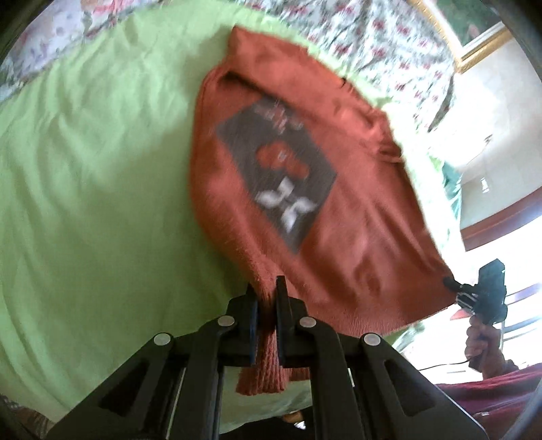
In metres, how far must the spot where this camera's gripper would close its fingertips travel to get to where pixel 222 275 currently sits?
0.041

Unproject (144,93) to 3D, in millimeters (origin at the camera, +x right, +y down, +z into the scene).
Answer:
(-133, -144, 163)

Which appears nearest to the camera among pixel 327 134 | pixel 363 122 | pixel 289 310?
pixel 289 310

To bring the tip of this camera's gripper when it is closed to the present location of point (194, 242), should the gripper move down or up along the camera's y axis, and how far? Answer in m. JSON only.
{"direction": "up", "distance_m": 0.024}

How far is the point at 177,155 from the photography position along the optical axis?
16.6 cm

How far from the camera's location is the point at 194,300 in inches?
5.40

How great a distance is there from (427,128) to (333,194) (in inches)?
32.37

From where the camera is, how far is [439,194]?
601mm

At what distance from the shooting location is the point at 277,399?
0.467 feet

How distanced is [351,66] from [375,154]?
339 millimetres

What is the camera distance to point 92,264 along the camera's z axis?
10.6 centimetres

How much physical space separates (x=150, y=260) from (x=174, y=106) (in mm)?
159

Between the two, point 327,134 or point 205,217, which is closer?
point 205,217

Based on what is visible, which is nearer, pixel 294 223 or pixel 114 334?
pixel 114 334

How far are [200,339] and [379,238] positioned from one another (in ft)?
0.897

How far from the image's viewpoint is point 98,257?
0.109 metres

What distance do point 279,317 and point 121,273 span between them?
0.364ft

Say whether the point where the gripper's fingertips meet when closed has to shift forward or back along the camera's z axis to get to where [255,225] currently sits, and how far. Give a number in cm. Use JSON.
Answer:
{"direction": "forward", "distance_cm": 4.0}

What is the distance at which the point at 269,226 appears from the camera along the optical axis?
0.180 m

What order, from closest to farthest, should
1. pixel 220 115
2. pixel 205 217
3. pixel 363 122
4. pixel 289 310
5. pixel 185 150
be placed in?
1. pixel 289 310
2. pixel 205 217
3. pixel 185 150
4. pixel 220 115
5. pixel 363 122

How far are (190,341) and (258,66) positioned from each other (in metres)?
0.355

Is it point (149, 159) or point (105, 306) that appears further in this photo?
point (149, 159)

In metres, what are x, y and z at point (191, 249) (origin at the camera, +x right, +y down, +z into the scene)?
(-0.056, 0.017, 0.148)

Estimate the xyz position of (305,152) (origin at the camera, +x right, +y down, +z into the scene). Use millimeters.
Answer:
(47, -94, 248)

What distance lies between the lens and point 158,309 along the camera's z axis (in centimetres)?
12.2

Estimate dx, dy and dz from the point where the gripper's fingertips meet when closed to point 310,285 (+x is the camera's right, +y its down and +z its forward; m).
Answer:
(0.038, 0.016, 0.045)
